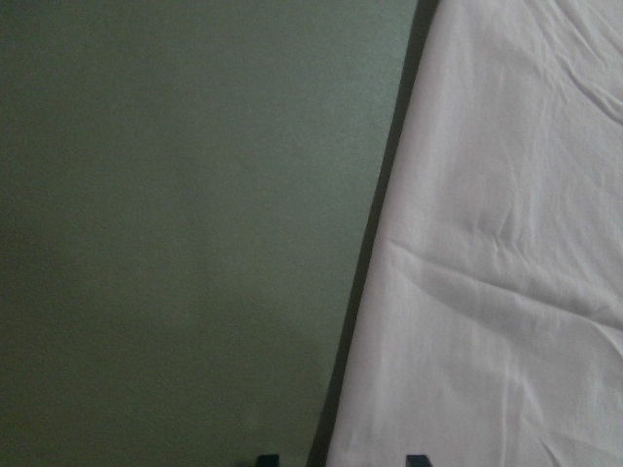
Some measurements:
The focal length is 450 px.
Question: In terms of distance to the camera, which is greater: the spot at pixel (x=245, y=410) or the spot at pixel (x=46, y=409)?
Answer: spot at pixel (x=245, y=410)

Question: In terms of distance to the camera, which is greater: the spot at pixel (x=576, y=257) or the spot at pixel (x=372, y=399)?
Answer: spot at pixel (x=576, y=257)

Question: In terms of distance to the camera, which is greater: the spot at pixel (x=235, y=416) or the spot at pixel (x=9, y=266)?
Answer: spot at pixel (x=235, y=416)

Question: Measure the spot at pixel (x=46, y=409) to the spot at pixel (x=235, y=416), straight line. (in metres) Roughly is fine. Just the number.
Answer: 0.06

Question: What's the distance between the spot at pixel (x=245, y=410) and the spot at pixel (x=9, y=266), in metres? Roughly is fine. Just the number.
Answer: 0.09

Question: From this vantage point, how far off is the spot at pixel (x=59, y=247), in metres? Roughly is fine. Just the number.
Answer: 0.14

Question: Estimate the real-world distance between the spot at pixel (x=59, y=247) and the spot at pixel (x=576, y=257). (in metres) Roughly is fine. Just the number.
Answer: 0.22

